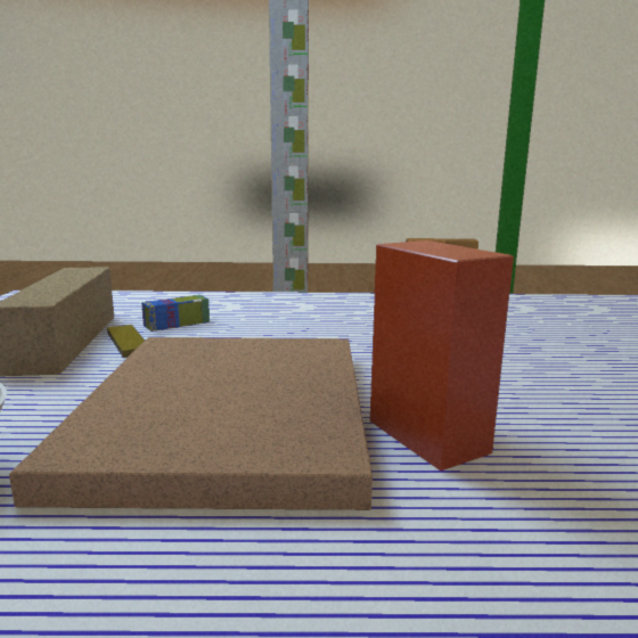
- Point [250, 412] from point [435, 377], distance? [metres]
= 0.11
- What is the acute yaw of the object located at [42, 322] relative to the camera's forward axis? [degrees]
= 7
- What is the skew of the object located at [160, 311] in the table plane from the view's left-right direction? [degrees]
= 35
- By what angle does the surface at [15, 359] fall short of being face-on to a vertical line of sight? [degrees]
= 90
